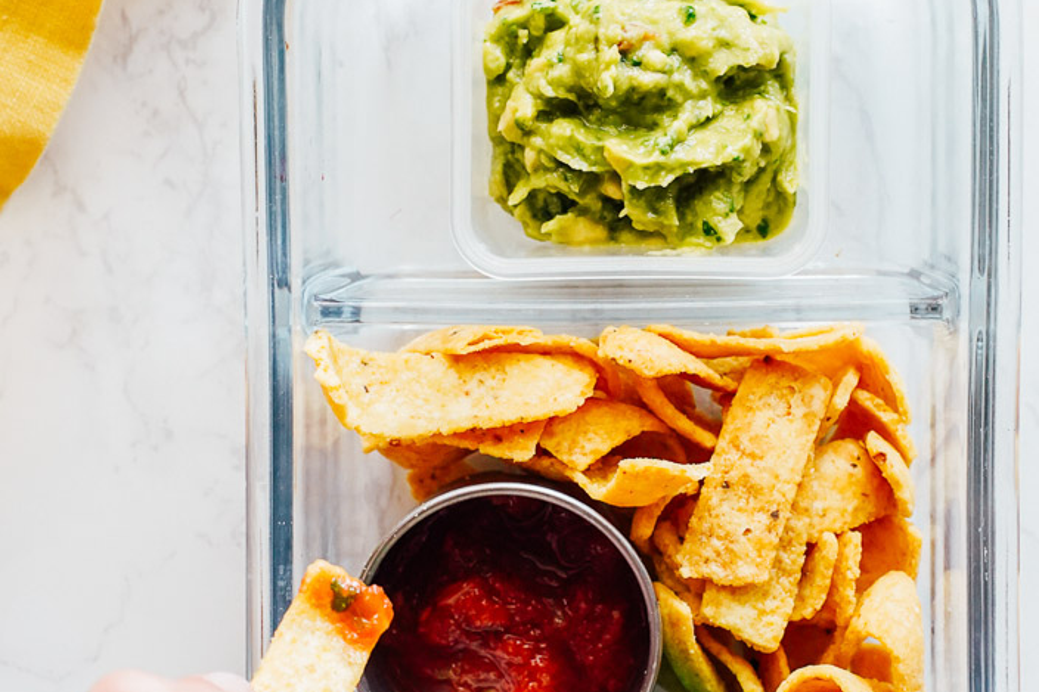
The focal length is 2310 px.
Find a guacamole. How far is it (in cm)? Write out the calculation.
Location: (639, 115)
Opposite edges: (487, 83), (791, 143)
Size in the image = sqrt((791 - 487)^2 + (143 - 83)^2) = 310 px
True size ≈ 5.9 cm
Depth = focal length * true size / size in the image = 2310 * 5.9 / 310 = 44.0 cm
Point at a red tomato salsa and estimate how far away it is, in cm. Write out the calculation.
Location: (514, 626)
Opposite edges: (387, 586), (645, 661)
Size in the image = sqrt((645 - 387)^2 + (661 - 586)^2) = 269 px
True size ≈ 5.2 cm
Depth = focal length * true size / size in the image = 2310 * 5.2 / 269 = 44.7 cm
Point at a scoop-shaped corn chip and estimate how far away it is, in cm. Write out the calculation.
Location: (444, 388)
Opposite edges: (320, 384), (594, 388)
Size in the image = sqrt((594 - 320)^2 + (388 - 384)^2) = 274 px
True size ≈ 5.2 cm
Depth = focal length * true size / size in the image = 2310 * 5.2 / 274 = 43.8 cm
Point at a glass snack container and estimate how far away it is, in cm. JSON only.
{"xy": [861, 260], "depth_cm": 46.9}
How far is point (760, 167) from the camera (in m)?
0.446
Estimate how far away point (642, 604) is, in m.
0.444
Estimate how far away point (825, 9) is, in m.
0.459
